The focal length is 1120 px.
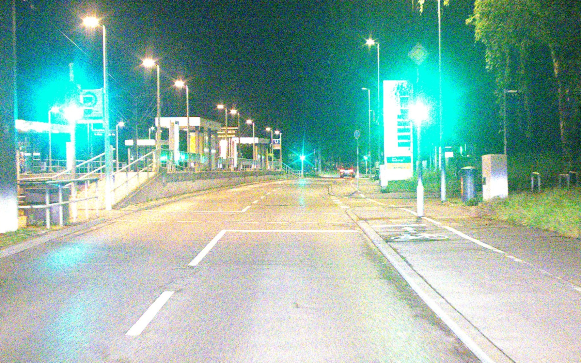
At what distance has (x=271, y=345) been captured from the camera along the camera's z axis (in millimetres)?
8801

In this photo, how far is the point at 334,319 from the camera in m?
10.2

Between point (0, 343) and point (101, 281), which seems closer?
point (0, 343)

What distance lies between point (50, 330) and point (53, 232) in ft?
33.8

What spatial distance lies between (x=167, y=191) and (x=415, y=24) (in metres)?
17.8

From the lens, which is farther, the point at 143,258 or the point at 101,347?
the point at 143,258

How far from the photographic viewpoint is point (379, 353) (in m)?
8.59

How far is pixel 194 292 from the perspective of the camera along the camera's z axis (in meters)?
12.1

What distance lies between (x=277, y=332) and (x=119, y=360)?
176cm

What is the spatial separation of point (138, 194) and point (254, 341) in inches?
983

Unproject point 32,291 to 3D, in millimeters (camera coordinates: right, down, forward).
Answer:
(-2754, 1166, 11940)

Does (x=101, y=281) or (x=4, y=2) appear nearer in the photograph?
(x=101, y=281)

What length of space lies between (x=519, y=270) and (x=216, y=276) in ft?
12.1

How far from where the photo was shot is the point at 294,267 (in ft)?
48.8

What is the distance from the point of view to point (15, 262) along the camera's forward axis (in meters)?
15.2

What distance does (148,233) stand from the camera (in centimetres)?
2102

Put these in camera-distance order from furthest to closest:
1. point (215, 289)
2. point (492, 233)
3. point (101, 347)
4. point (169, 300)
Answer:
point (492, 233)
point (215, 289)
point (169, 300)
point (101, 347)

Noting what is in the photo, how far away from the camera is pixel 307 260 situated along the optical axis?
15733 mm

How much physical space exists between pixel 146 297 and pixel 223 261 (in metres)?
4.00

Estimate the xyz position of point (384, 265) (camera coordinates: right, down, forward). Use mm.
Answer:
(1287, 1142, 15310)

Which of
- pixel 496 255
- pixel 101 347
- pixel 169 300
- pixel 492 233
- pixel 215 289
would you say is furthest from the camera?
pixel 492 233

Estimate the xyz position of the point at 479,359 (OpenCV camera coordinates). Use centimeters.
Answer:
(141, 132, 836)

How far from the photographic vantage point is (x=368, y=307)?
11.2 metres
